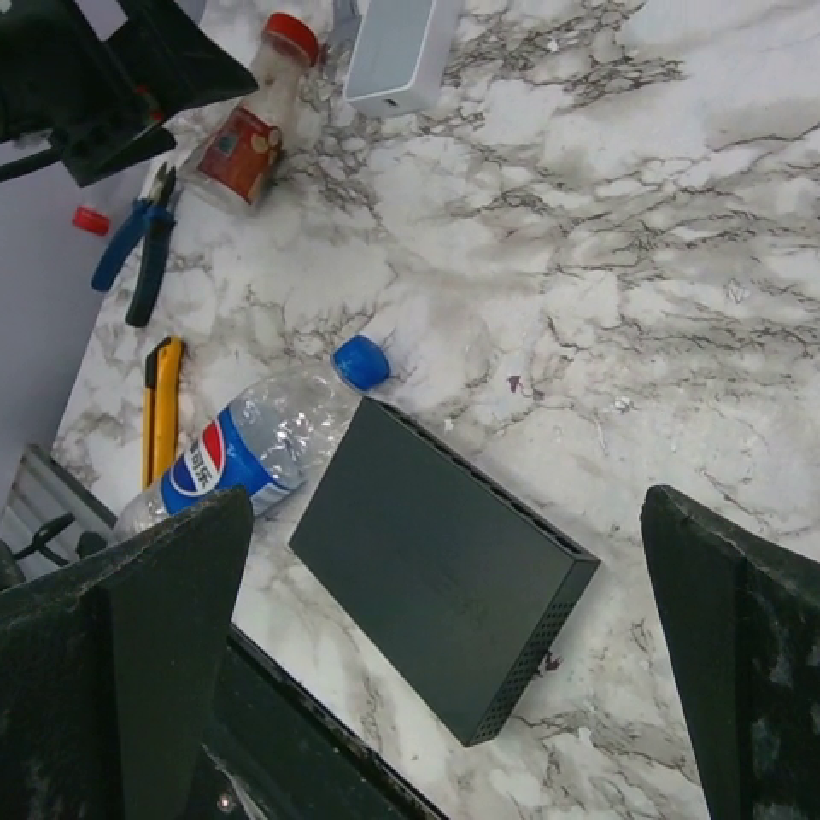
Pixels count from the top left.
which way must the bottle at column 277, row 434 travel sideways to end up centred in the photo?
(a) left (b) right

b

Would the blue cap at column 359, row 359 be too wide to fit between fingers spread 7 cm apart?
(a) No (b) Yes

a

